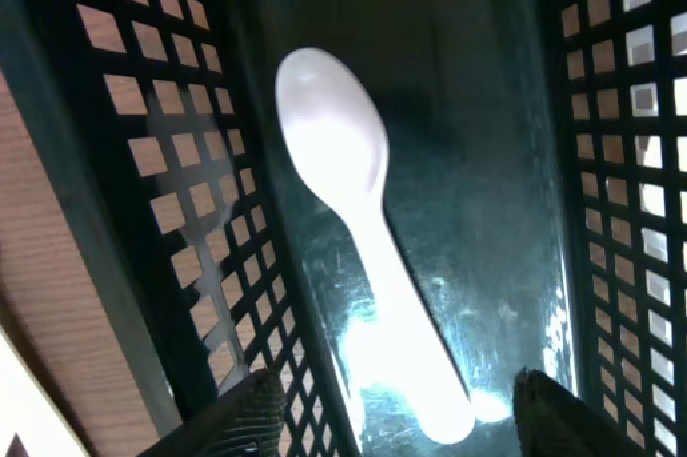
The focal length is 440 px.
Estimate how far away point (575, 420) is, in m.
0.068
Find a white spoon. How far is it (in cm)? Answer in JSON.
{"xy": [332, 127], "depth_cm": 14.3}
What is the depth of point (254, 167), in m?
0.141
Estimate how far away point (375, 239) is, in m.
0.161
